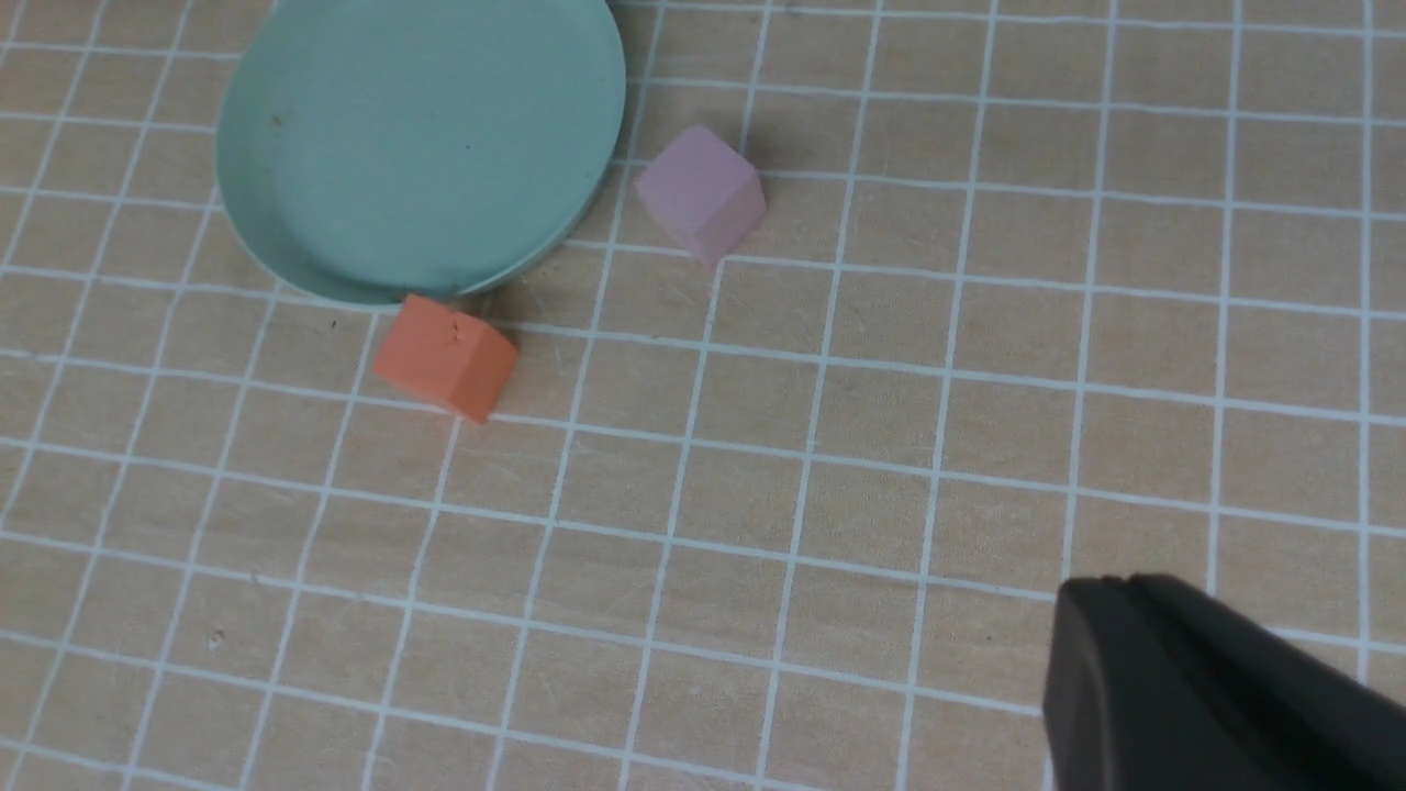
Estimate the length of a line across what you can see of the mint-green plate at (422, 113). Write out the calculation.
Physical size ≈ 18.3 cm
Edges: (216, 151), (612, 151)
Size in pixels = 612 − 216 = 396 px
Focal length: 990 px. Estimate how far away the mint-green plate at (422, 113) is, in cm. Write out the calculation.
Depth = focal length × physical size / size in pixels = 990 × 18.3 / 396 = 45.8 cm
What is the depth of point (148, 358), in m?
0.44
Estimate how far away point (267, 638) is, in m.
0.40
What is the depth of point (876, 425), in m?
0.38
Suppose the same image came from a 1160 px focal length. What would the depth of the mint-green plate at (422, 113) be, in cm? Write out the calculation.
Depth = focal length × physical size / size in pixels = 1160 × 18.3 / 396 = 53.6 cm
